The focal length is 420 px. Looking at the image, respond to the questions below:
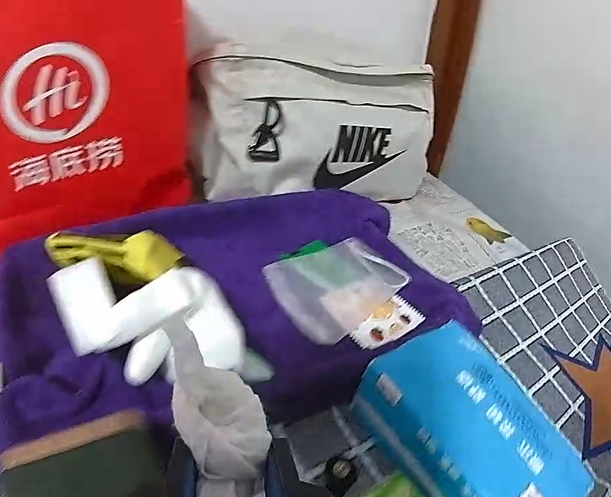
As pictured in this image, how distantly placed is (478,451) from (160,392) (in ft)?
0.635

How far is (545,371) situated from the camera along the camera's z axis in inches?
13.41

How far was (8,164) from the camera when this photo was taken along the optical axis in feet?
0.924

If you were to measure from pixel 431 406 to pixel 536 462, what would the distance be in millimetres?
75

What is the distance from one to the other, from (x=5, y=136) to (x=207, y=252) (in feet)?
0.681

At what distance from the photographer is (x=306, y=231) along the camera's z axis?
1.376ft

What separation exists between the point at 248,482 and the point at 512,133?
2.382 ft

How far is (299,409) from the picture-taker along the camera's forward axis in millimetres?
248

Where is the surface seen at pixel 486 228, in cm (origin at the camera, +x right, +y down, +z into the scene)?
(25.2, -3.8, 55.0)

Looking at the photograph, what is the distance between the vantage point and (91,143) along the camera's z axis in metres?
0.316

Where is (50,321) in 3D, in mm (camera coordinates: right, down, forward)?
(-190, 48, 270)

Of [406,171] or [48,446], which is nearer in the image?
[48,446]

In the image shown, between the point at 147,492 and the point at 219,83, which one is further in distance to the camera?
the point at 219,83

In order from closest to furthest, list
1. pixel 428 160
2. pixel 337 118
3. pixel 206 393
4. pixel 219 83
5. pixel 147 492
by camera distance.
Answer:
pixel 147 492 < pixel 206 393 < pixel 219 83 < pixel 337 118 < pixel 428 160

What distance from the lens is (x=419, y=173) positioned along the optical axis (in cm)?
55.3

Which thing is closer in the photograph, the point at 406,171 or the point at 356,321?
the point at 356,321

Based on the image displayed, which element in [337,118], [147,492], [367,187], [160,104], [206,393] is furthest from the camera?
[367,187]

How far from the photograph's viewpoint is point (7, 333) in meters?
0.224

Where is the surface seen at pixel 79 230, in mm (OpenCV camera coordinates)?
(-192, -23, 326)

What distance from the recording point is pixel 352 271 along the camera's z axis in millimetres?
365

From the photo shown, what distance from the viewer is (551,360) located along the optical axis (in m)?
0.354

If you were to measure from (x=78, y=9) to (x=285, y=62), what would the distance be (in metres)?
0.212

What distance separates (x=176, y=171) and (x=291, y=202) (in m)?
0.117
